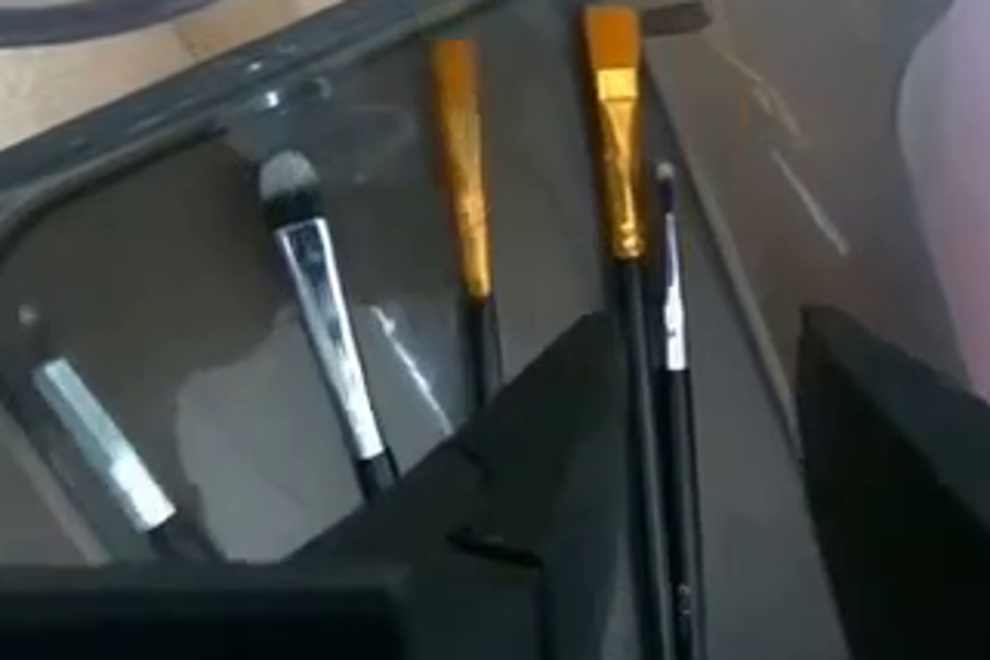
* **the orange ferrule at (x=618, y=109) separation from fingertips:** 87 millimetres.
